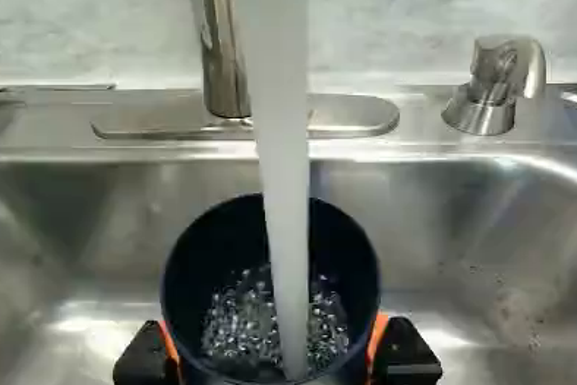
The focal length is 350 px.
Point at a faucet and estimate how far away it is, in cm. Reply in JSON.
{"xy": [508, 66], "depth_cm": 21.9}
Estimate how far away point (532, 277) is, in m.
0.283
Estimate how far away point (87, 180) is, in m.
0.295
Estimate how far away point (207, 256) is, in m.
0.140
